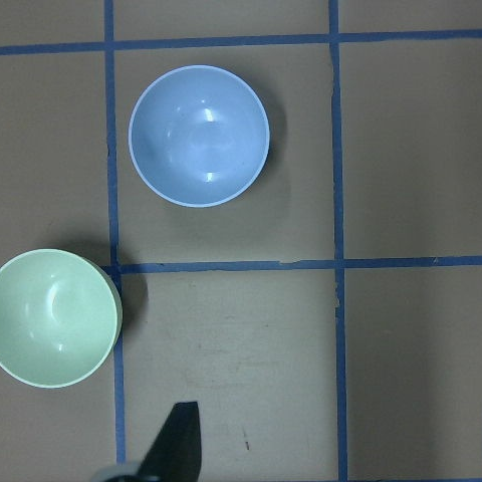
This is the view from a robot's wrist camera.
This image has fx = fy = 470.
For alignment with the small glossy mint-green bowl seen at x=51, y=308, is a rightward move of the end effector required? No.
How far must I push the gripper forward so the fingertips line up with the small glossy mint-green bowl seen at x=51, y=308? 13.1 inches.
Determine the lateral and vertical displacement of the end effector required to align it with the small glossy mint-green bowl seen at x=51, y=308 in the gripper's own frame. Left: 11.2 inches, down: 2.0 inches.
